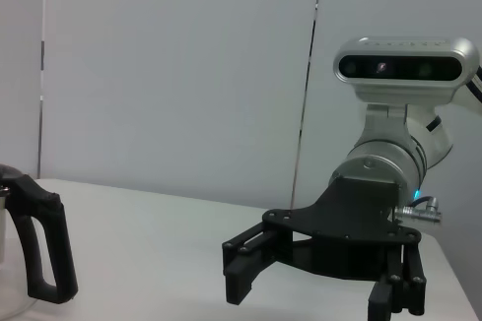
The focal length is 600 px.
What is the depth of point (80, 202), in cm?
81.9
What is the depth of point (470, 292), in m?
0.838
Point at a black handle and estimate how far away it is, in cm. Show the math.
Pixel: (29, 202)
Endpoints: (26, 175), (59, 303)
Size in the image = √((59 - 26)² + (303 - 175)²) = 132 px
Real size ≈ 10.9 cm
Distance = focal length · real size / size in the image = 600 · 10.9 / 132 = 49.5 cm
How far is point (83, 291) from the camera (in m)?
0.564
